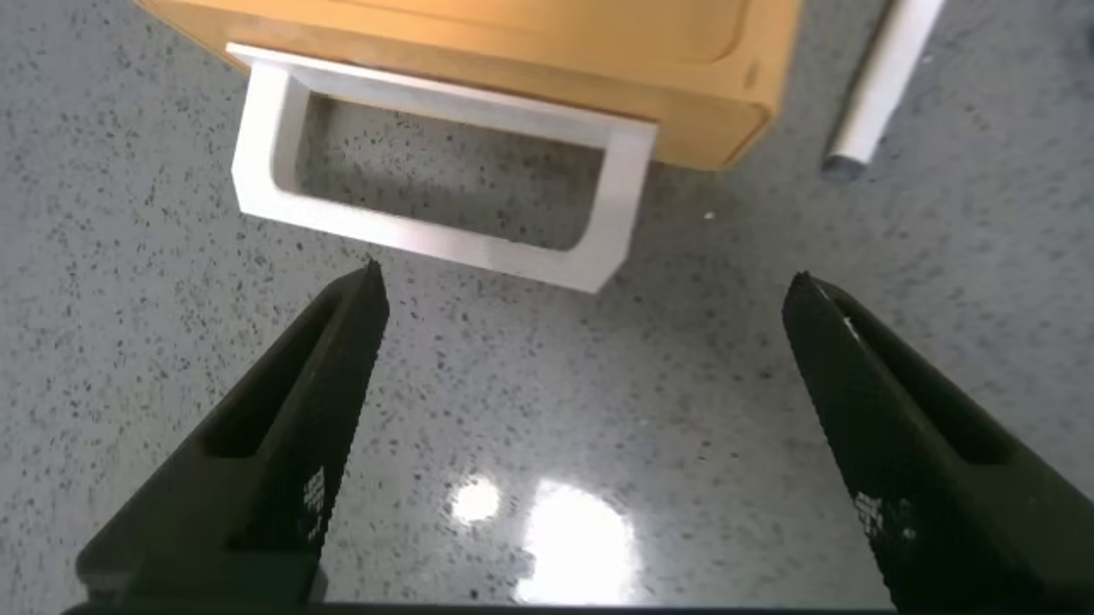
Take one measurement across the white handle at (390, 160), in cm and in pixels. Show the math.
Real size ≈ 14.3 cm
Edges: (240, 129), (637, 211)
Size in pixels = √((637 − 240)² + (211 − 129)²) = 405 px
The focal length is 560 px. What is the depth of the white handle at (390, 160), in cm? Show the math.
Distance from the camera = focal length × real size ÷ size in pixels = 560 × 14.3 ÷ 405 = 19.8 cm
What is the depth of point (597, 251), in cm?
18.5
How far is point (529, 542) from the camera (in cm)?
23.2
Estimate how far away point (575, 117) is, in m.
0.173
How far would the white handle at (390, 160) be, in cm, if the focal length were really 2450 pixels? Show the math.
Distance from the camera = focal length × real size ÷ size in pixels = 2450 × 14.3 ÷ 405 = 86.5 cm
